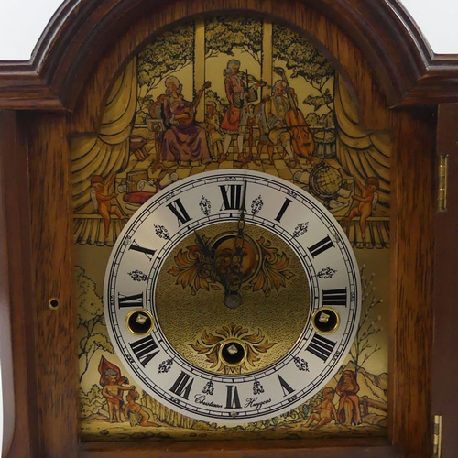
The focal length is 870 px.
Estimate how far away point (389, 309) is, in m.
0.498
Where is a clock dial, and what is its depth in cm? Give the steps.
Location: (232, 296)
Endpoints: (105, 290), (360, 303)
Size in pixels = sqrt((360 - 105)**2 + (303 - 290)**2) = 255 px
Real size ~ 14.5 cm
Distance = focal length * real size / size in pixels = 870 * 14.5 / 255 = 49.5 cm
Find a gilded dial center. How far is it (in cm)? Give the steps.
Location: (244, 278)
Endpoints: (156, 295), (308, 302)
Size in pixels = sqrt((308 - 156)**2 + (302 - 295)**2) = 152 px
Real size ~ 8.7 cm
Distance = focal length * real size / size in pixels = 870 * 8.7 / 152 = 49.8 cm
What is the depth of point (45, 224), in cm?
48.8
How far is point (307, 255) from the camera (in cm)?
49.7
